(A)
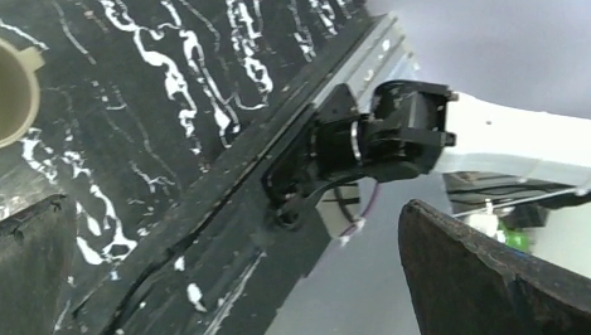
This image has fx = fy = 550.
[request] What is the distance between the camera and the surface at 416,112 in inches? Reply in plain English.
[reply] The range from the camera to the surface at 416,112 is 19.7in.
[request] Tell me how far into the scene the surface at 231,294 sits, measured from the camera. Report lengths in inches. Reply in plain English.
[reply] The distance between the lens and the surface at 231,294 is 19.0in.
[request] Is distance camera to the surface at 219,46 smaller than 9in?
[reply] no
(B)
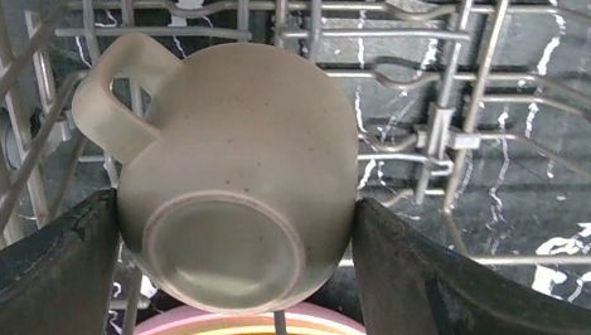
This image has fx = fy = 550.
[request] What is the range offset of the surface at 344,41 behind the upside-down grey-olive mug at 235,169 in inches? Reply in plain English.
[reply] The front-to-back separation from the upside-down grey-olive mug at 235,169 back to the surface at 344,41 is 3.8in.
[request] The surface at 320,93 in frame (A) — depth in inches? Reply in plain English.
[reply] The image puts the surface at 320,93 in frame (A) at a depth of 24.9in.
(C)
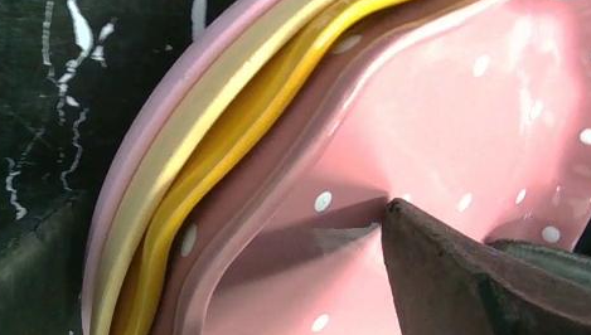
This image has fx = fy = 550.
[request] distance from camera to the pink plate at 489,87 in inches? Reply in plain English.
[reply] The scene depth at the pink plate at 489,87 is 6.3in.
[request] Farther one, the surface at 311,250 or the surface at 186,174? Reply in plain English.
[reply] As for the surface at 311,250 and the surface at 186,174, the farther away is the surface at 311,250.
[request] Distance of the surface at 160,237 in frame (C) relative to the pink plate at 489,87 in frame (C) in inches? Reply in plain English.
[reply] The direct distance between the pink plate at 489,87 in frame (C) and the surface at 160,237 in frame (C) works out to 4.1in.
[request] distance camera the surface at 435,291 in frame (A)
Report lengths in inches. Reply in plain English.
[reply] The depth of the surface at 435,291 in frame (A) is 4.9in.
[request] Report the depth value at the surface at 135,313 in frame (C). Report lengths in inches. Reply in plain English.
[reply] The distance from the camera to the surface at 135,313 in frame (C) is 4.6in.
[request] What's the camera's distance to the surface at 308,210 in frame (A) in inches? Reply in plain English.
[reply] Looking through the camera, the surface at 308,210 in frame (A) is about 22.5in away.
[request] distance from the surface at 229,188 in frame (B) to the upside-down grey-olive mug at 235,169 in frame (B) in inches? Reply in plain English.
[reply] From the surface at 229,188 in frame (B) to the upside-down grey-olive mug at 235,169 in frame (B) it is 0.2in.
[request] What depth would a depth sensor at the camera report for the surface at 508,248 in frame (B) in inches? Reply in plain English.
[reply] Seen from the camera, the surface at 508,248 in frame (B) lies at a depth of 11.8in.
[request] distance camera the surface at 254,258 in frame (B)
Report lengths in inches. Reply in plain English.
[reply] The camera sees the surface at 254,258 in frame (B) at a depth of 5.1in.
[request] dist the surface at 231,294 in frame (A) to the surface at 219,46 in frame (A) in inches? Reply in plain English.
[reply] Measured point to point, the surface at 231,294 in frame (A) and the surface at 219,46 in frame (A) are 9.0in apart.
